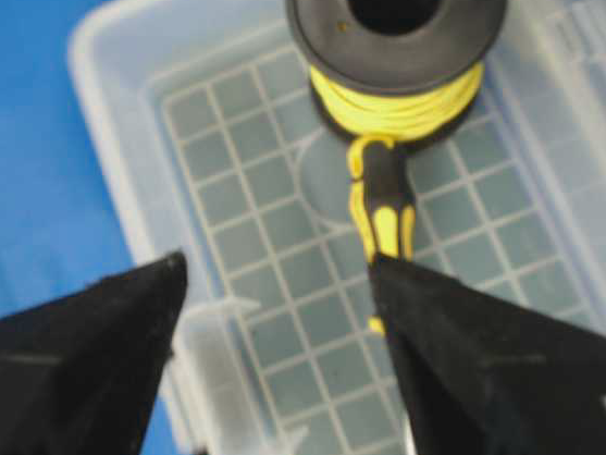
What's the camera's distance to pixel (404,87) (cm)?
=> Its depth is about 27.2 centimeters.
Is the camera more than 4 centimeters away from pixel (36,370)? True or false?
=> True.
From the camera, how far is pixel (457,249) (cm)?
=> 33.2 centimeters, roughly.
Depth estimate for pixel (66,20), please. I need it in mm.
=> That's 387 millimeters.
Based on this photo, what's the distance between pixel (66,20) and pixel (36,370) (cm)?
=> It's about 34.1 centimeters.
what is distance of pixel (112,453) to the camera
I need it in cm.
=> About 11.6 centimeters.
